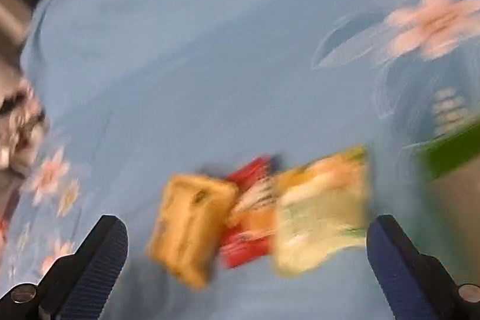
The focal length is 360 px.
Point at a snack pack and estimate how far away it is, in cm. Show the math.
Position in the image: (250, 227)
Edge pixels: (244, 263), (256, 158)
Size in pixels = sqrt((256 - 244)**2 + (263 - 158)**2) = 106 px
Actual size ~ 8.7 cm
Depth = focal length * actual size / size in pixels = 360 * 8.7 / 106 = 29.5 cm
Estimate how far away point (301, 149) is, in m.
0.310
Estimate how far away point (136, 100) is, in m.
0.528
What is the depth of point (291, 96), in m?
0.358
